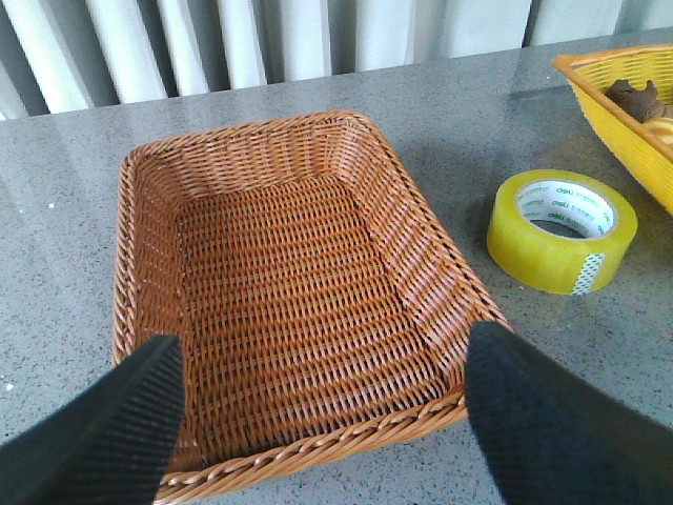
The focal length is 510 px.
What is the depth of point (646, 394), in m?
0.362
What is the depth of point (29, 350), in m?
0.402
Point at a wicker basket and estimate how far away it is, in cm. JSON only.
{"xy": [281, 241], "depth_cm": 46.9}
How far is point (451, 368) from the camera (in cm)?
35.7
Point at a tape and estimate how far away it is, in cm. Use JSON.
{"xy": [554, 263], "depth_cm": 41.5}
